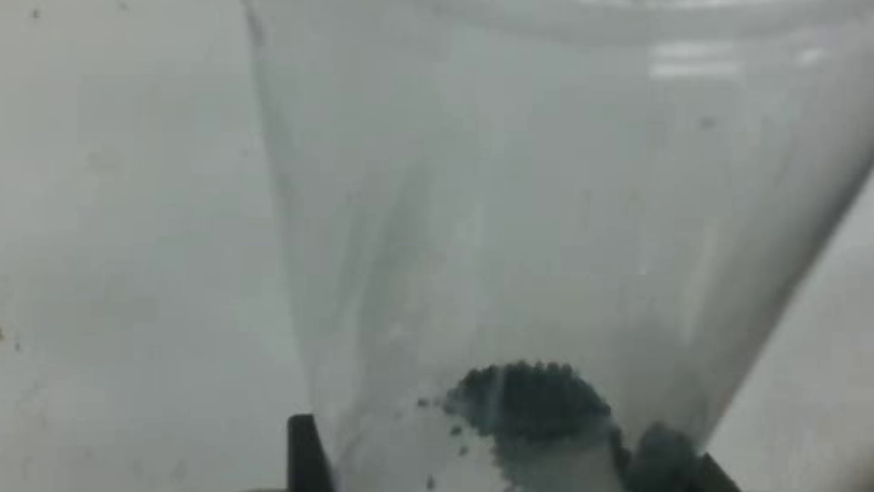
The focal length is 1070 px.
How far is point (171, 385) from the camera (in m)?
0.290
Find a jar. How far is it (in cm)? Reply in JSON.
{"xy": [566, 95], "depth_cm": 30.9}
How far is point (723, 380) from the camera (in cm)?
28.2
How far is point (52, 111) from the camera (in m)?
0.348
